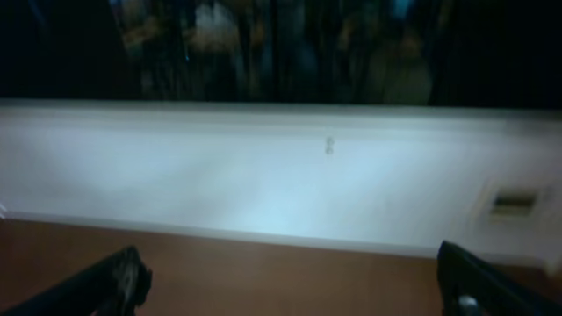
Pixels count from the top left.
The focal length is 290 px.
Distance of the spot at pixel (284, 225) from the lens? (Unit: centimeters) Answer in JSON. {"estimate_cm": 79.3}
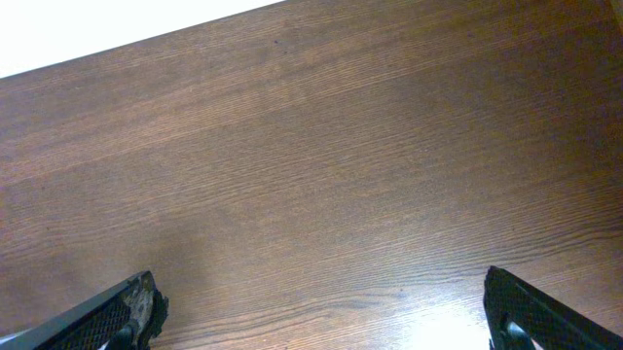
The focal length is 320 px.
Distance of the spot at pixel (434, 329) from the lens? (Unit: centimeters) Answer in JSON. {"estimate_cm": 38.8}
